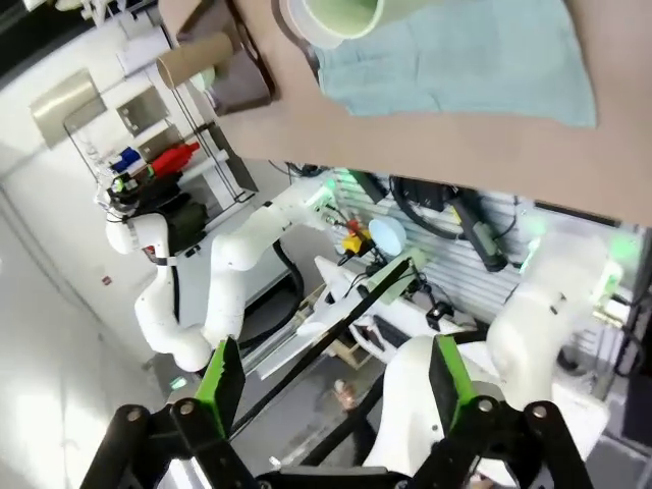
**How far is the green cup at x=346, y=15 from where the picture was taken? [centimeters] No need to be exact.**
The green cup at x=346, y=15 has a depth from the camera of 26 centimeters.

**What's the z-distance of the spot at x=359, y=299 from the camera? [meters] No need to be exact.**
In camera coordinates, the spot at x=359, y=299 has a depth of 1.27 meters.

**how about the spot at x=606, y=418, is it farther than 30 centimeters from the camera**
yep

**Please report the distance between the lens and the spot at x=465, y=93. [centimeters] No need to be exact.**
The camera is separated from the spot at x=465, y=93 by 37 centimeters.

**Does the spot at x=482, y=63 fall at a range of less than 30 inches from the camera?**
yep

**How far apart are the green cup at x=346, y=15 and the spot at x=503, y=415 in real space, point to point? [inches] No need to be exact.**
The direct distance between the green cup at x=346, y=15 and the spot at x=503, y=415 works out to 12 inches.

